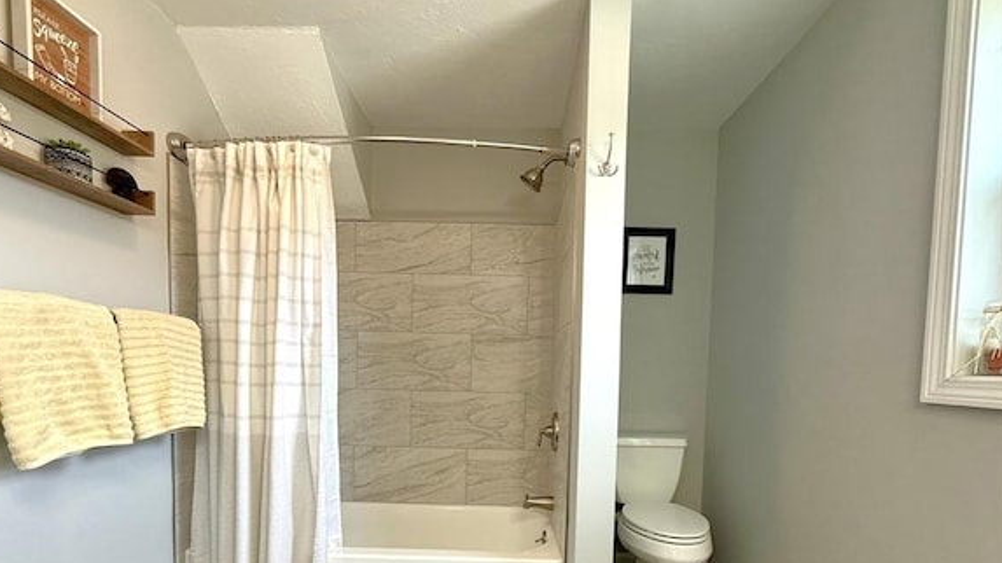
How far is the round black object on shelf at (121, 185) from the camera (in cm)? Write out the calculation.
Endpoints: (103, 172), (140, 192)
Physical size ~ 12.8 cm
Size in the image = sqrt((140 - 103)**2 + (192 - 172)**2) = 42 px
Focal length ~ 500 px
Depth = focal length * physical size / size in the image = 500 * 12.8 / 42 = 152.4 cm
